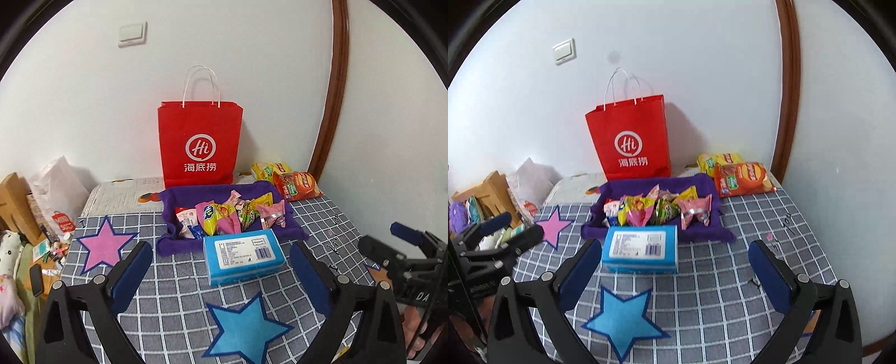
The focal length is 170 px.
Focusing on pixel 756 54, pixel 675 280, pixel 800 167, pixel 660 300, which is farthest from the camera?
pixel 800 167

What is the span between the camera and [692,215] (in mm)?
403

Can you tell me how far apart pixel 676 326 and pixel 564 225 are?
432 mm

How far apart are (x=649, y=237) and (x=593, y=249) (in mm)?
254

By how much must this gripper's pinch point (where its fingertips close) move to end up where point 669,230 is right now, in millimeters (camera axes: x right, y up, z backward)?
(-14, -47, -225)

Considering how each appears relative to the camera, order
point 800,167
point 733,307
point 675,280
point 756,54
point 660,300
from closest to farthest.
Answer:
1. point 733,307
2. point 660,300
3. point 675,280
4. point 756,54
5. point 800,167

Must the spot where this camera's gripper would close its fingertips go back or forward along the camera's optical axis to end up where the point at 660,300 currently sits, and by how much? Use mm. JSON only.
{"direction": "forward", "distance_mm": 159}

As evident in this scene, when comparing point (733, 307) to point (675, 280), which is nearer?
point (733, 307)

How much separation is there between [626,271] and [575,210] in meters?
0.30

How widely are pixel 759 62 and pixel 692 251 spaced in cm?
65.4

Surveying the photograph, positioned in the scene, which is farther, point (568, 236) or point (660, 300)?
point (568, 236)

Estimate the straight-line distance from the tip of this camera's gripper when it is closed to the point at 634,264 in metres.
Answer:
0.23

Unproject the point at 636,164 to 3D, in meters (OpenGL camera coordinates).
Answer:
(-0.125, 0.085, -0.537)

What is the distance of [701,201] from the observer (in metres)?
0.42

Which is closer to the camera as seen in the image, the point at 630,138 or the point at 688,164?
the point at 630,138

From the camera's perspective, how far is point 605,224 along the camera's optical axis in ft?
1.44

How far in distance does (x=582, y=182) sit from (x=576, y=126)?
22.6 centimetres

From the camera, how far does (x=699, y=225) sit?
1.393ft

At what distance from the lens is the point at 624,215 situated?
1.322 feet

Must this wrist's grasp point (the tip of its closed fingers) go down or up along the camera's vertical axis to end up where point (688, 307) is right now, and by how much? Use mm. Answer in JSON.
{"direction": "down", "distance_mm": 184}

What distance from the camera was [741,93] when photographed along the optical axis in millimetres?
515

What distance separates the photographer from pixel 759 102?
0.53m

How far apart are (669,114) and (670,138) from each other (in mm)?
90

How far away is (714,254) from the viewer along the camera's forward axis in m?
0.36

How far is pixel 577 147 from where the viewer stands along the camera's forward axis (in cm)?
59.6

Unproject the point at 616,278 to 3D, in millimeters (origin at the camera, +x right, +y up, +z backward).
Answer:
(-129, -192, -324)

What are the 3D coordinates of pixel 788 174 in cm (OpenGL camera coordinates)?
(49.9, 7.1, -64.0)
